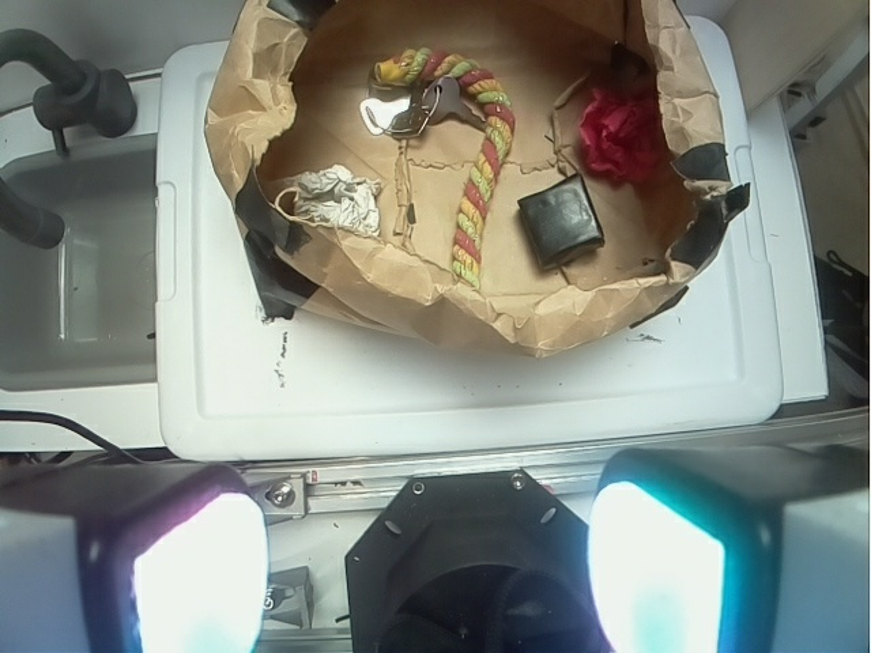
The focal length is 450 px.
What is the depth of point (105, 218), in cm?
30.9
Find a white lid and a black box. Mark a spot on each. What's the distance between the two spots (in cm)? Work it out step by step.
White lid: at (449, 388), depth ≈ 28.2 cm
Black box: at (561, 219), depth ≈ 26.3 cm
Gap in the image plane ≈ 12.0 cm
Depth gap = 28.2 − 26.3 = 1.9 cm
Distance = √(gap in the image plane² + depth gap²) = √(12.0² + 1.9²) = 12.1 cm
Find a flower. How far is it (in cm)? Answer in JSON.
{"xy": [622, 134], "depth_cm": 25.1}
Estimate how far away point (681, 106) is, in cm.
19.1
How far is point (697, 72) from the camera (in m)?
0.19
